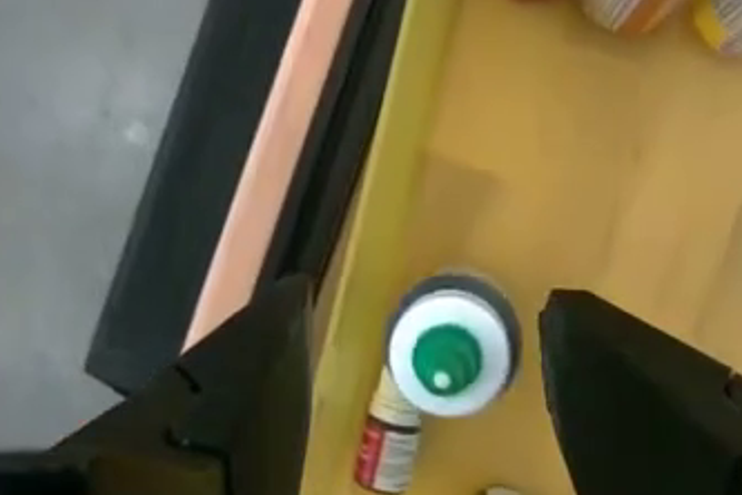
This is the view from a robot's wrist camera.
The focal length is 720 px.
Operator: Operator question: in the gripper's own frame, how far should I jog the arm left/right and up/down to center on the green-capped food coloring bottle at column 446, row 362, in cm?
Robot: right: 0.7 and down: 3.4
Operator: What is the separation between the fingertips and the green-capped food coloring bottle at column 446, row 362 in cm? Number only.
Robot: 5.1
